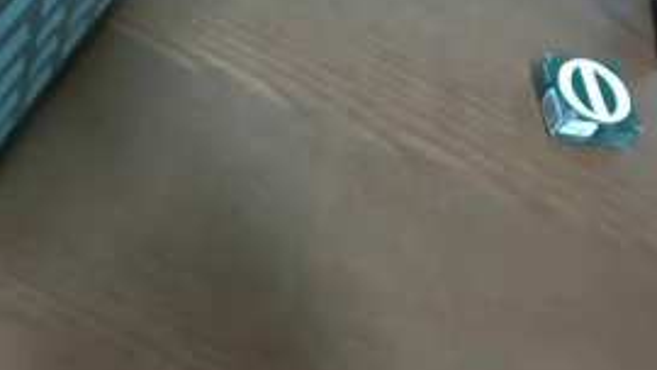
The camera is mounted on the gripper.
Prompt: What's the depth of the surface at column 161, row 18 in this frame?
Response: Its depth is about 499 mm.

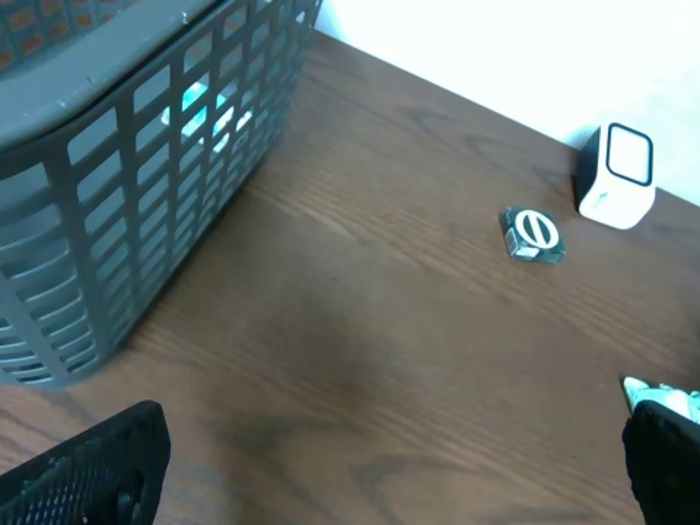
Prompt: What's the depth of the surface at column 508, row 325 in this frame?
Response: Its depth is about 479 mm.

